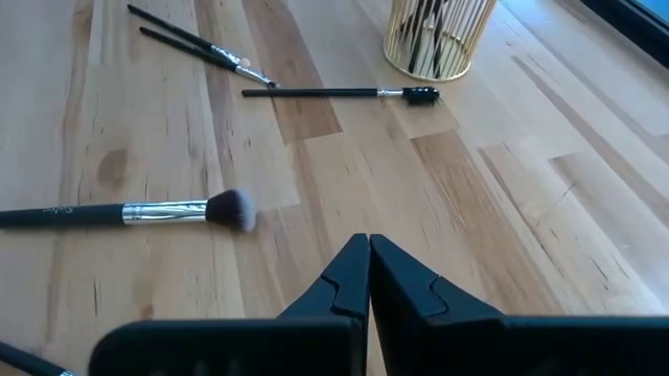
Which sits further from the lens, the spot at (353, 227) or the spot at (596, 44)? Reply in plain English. The spot at (596, 44) is more distant.
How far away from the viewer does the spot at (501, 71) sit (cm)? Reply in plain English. Around 29.4 centimetres.
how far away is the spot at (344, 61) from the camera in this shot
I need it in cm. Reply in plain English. I'd say 28.7 centimetres.
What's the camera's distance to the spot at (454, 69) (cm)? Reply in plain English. Maybe 27.6 centimetres.
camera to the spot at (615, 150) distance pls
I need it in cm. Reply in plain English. I'd estimate 25.1 centimetres.
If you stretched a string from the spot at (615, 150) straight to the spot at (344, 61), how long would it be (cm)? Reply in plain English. It's about 22.1 centimetres.
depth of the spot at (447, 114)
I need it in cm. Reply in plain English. Estimated at 26.0 centimetres.
